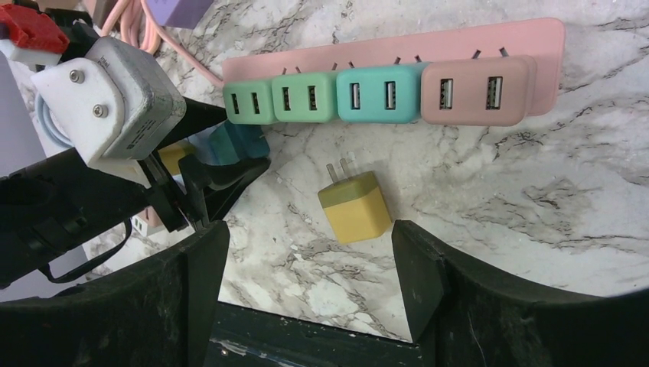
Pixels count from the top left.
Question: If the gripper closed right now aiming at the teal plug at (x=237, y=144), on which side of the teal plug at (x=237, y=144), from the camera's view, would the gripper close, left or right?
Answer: Right.

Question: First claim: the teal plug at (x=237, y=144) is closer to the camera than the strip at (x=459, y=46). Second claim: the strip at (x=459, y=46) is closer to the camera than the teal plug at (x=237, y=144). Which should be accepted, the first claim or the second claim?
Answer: The second claim.

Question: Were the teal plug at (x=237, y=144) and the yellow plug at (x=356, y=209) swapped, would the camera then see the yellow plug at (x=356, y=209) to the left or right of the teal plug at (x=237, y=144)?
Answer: Left.

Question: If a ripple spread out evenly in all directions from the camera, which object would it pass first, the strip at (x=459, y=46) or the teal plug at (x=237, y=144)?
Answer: The strip.

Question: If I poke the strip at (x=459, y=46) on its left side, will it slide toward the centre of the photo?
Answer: No.

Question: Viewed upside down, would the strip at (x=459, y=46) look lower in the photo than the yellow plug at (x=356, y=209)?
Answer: Yes.

